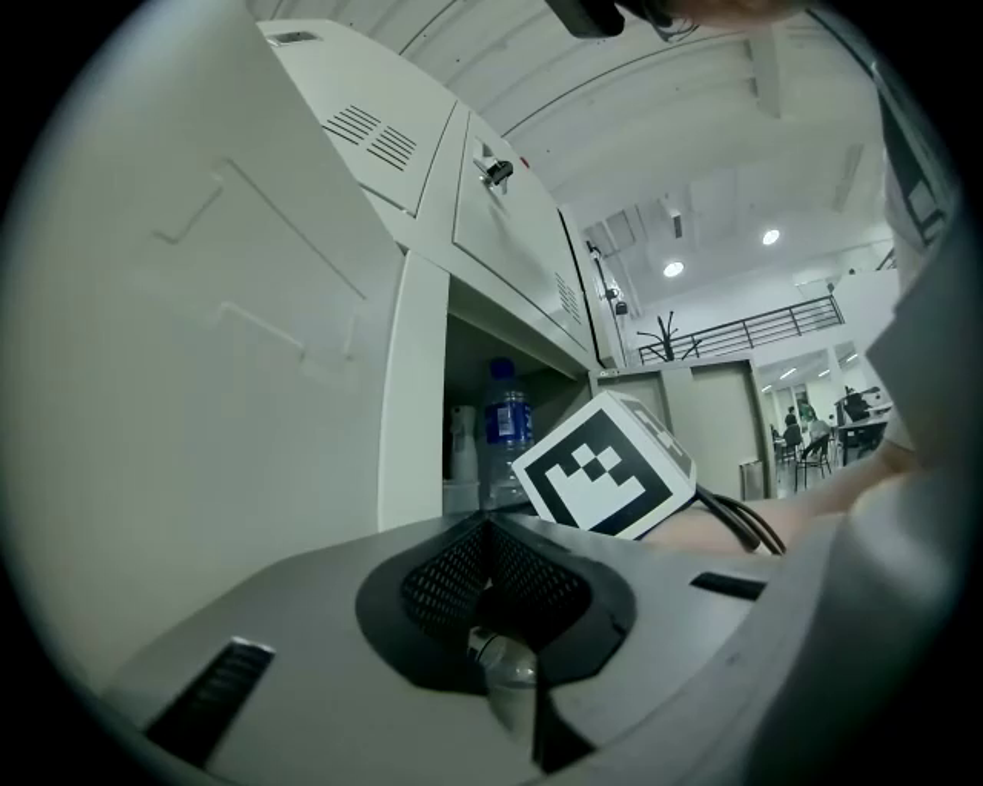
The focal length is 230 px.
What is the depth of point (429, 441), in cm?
10.0
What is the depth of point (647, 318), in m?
4.91
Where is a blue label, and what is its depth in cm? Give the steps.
Position in the image: (507, 421)
Edges: (486, 422), (530, 422)
Apparent size = 530 - 486 = 44 px
Real size ≈ 5.5 cm
Depth = focal length * real size / apparent size = 230 * 5.5 / 44 = 28.8 cm
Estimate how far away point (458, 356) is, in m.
0.32
